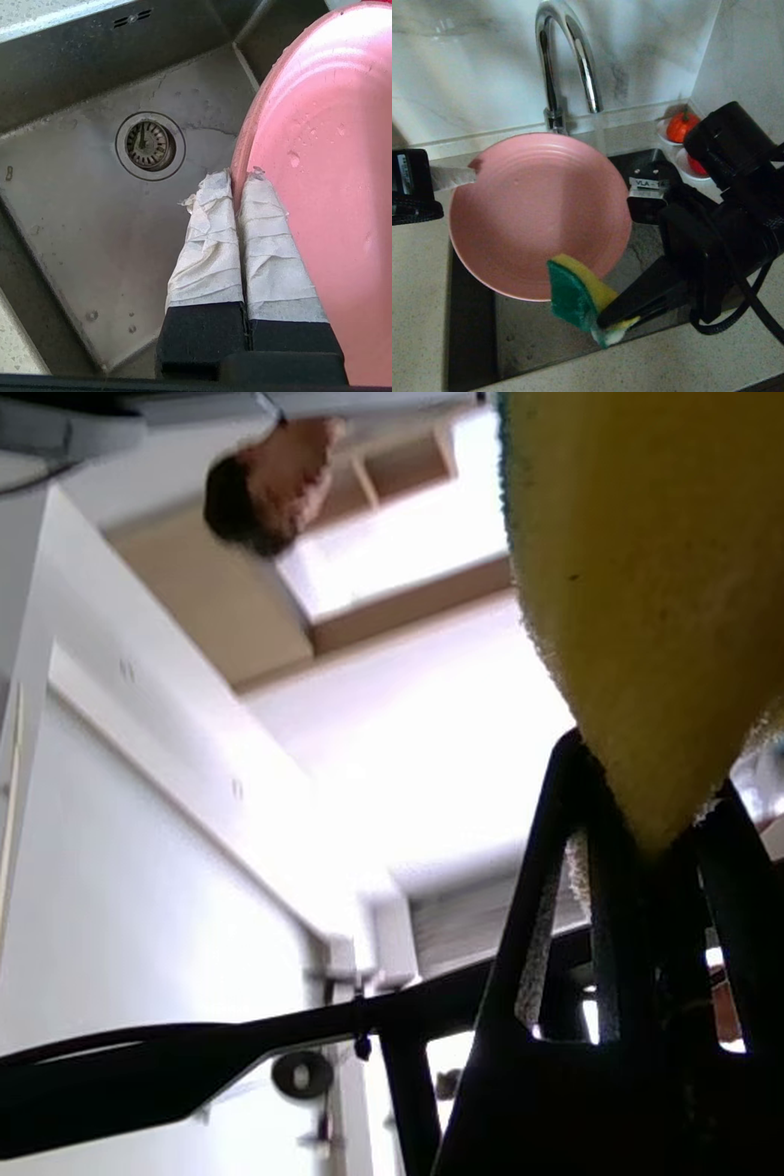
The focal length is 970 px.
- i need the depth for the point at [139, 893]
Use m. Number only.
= 3.41
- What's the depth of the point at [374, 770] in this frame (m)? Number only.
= 4.34
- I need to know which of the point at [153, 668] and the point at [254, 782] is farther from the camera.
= point at [254, 782]
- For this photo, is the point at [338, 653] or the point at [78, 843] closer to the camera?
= point at [78, 843]
